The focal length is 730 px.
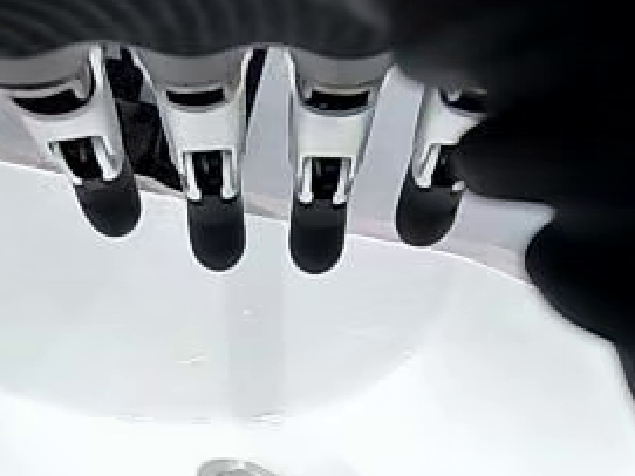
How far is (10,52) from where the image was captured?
0.091 metres

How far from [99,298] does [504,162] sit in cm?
35.4

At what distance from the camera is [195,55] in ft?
0.316

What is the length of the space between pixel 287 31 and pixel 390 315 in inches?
17.47

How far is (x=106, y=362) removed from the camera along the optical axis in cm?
40.1

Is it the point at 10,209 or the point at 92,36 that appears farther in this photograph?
the point at 10,209

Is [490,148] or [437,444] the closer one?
[490,148]

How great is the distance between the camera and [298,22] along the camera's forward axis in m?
0.091

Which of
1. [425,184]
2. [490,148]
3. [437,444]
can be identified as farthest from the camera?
[437,444]

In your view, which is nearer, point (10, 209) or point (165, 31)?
point (165, 31)

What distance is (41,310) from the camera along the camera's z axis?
0.375m

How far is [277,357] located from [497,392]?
153 millimetres

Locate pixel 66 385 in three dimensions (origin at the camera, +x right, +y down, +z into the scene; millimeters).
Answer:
(-138, 82, 386)

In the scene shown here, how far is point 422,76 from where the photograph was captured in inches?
3.15

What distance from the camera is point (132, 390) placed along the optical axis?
0.412 m

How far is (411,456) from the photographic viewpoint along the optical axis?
0.454 meters

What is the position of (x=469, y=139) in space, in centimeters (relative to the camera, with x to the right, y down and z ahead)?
(1.5, -1.0, 7.8)

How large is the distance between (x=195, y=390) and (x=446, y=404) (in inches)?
7.00

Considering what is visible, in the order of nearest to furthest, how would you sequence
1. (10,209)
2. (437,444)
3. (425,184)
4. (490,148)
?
(490,148), (425,184), (10,209), (437,444)

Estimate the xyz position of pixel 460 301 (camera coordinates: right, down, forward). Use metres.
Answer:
(0.107, 0.049, 0.549)

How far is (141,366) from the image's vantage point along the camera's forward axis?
1.361ft

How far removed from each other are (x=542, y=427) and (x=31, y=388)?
0.311 metres
